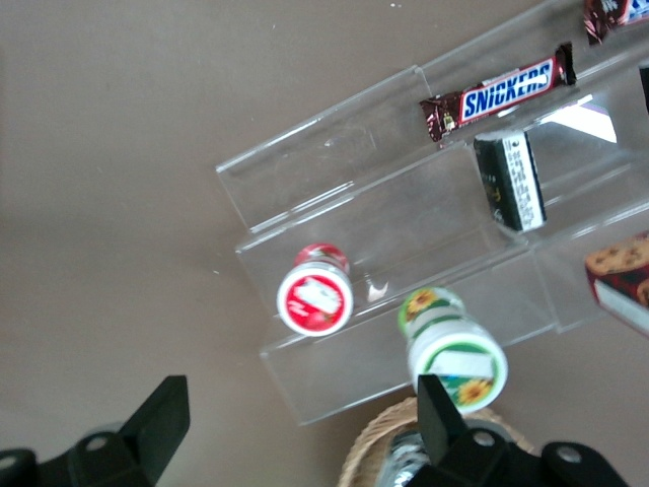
Prompt: I'd like the distance from the camera to pixel (404,410).
[a] 465 mm
[b] 752 mm
Response: [a]

Prompt: Of the two, pixel (142,118) and pixel (629,205), which is closest to the camera?
[a] pixel (142,118)
[b] pixel (629,205)
Response: [b]

Prompt: Estimate the camera's range to pixel (78,170).
[a] 207 mm
[b] 444 mm
Response: [b]

Prompt: distance camera pixel (78,111)
[a] 428 mm
[b] 45 mm
[c] 96 mm
[d] 203 mm
Response: [a]

Prompt: Give me the direct distance from pixel (40,148) to pixel (142,118).
[a] 181 mm
[b] 128 mm
[c] 63 mm
[d] 90 mm
Response: [b]

Prompt: What's the camera's distance to pixel (157,251)?
[a] 2146 mm
[b] 4618 mm
[c] 463 mm
[d] 997 mm
Response: [c]

